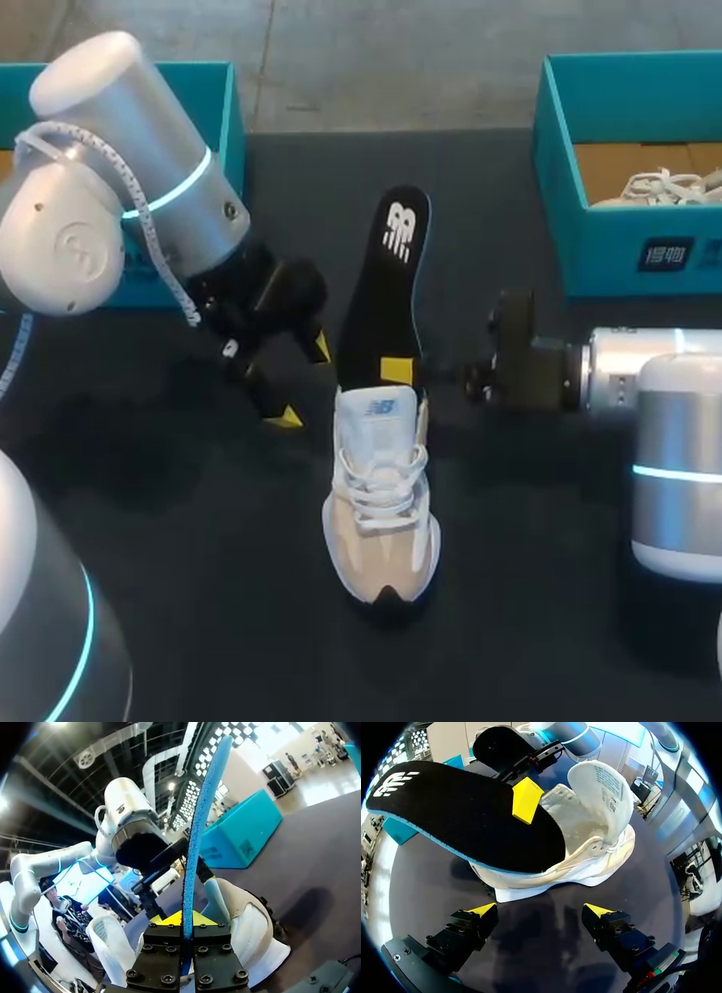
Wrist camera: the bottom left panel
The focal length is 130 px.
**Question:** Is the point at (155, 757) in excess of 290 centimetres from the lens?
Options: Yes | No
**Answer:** Yes

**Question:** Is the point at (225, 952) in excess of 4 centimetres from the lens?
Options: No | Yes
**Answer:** Yes

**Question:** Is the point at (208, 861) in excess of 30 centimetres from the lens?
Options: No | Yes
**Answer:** Yes

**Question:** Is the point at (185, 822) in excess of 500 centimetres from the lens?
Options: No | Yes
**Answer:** Yes

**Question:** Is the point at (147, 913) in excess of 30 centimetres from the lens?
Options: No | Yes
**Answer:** No

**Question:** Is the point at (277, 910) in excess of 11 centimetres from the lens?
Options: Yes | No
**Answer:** Yes

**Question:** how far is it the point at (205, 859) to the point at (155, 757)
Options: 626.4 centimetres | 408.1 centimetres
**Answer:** 626.4 centimetres

